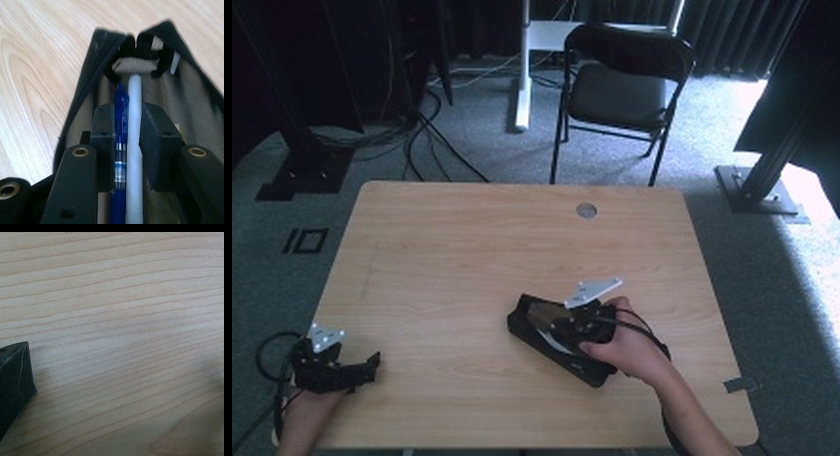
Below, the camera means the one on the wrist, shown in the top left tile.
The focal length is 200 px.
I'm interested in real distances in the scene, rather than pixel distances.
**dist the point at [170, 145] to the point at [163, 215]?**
around 9.9 centimeters

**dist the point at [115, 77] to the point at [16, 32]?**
around 14.7 centimeters

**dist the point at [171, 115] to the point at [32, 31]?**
around 19.1 centimeters

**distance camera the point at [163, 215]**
around 14.9 centimeters

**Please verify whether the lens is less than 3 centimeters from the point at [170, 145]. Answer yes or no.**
no

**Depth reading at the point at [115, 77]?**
around 19.7 centimeters

